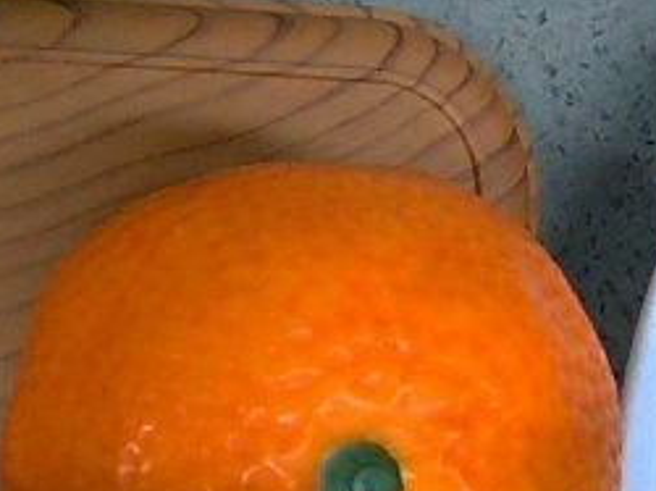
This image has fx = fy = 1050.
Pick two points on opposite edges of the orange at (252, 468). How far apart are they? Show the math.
Real span ≈ 6.9 cm
Opposite edges: (1, 468), (617, 468)
Apparent span = 617 − 1 = 616 px
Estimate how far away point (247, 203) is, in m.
0.11
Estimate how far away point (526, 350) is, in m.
0.11
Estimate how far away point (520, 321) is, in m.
0.11
